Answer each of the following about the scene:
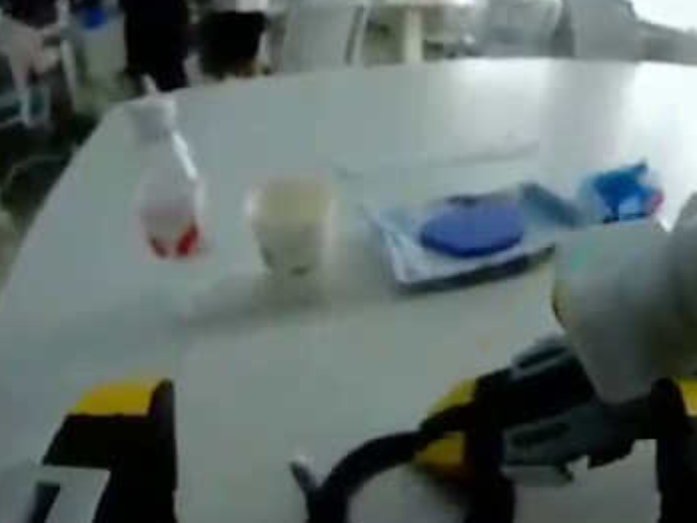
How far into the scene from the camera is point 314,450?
0.796 ft

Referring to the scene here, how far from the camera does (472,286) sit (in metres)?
0.35

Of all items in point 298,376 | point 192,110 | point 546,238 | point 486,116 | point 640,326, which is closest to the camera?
point 640,326

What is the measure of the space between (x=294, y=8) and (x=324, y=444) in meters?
1.55

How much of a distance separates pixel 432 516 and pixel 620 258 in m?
0.17

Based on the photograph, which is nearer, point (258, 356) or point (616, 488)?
point (616, 488)

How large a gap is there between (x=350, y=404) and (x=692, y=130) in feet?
2.86

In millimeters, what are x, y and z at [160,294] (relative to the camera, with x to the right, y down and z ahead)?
(-171, 34, 359)

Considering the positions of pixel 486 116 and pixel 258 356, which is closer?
pixel 258 356

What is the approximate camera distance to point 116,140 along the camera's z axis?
68.9 centimetres

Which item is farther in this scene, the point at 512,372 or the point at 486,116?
the point at 486,116

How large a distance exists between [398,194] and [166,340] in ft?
0.97

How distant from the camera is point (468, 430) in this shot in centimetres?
20.3

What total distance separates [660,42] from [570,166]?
2.26 m

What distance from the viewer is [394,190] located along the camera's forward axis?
1.590ft

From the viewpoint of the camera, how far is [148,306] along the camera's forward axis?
1.140ft

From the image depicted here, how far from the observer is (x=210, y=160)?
1.904 feet

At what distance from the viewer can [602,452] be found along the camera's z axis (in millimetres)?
144

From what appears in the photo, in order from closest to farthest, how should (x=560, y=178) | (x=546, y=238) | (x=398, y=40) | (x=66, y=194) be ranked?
(x=546, y=238)
(x=560, y=178)
(x=66, y=194)
(x=398, y=40)

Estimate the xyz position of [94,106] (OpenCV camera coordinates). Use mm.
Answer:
(-2132, -1152, 2855)

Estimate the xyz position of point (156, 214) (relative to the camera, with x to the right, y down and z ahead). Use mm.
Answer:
(-135, -29, 274)

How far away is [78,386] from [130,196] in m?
0.31

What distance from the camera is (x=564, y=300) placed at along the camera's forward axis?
135 millimetres
